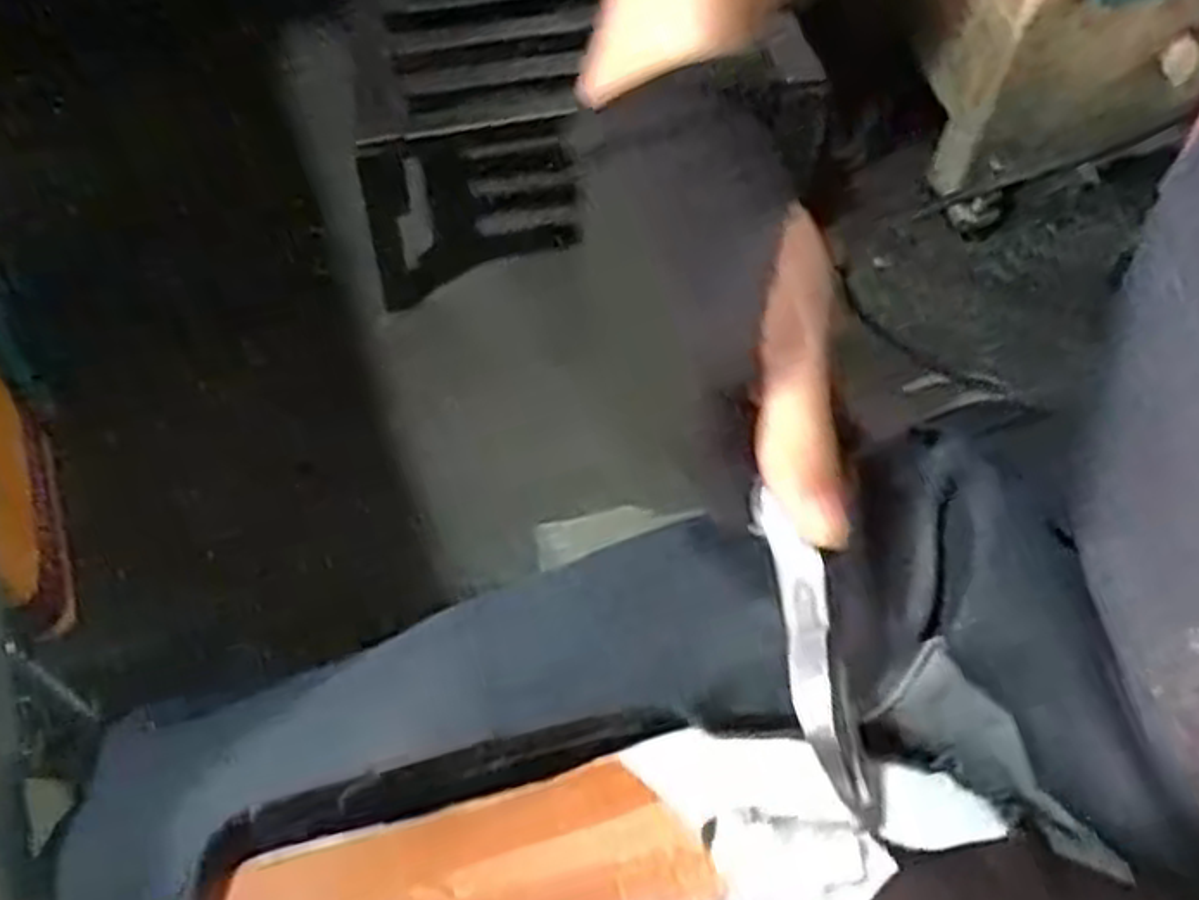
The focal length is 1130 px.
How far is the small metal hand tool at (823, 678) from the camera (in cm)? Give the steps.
Opposite edges: (759, 485), (874, 829)
Actual span across the line of sight ≈ 10.2 cm
Apparent span = √((874 − 759)² + (829 − 485)²) = 363 px
Depth = focal length × actual span / apparent span = 1130 × 10.2 / 363 = 31.8 cm
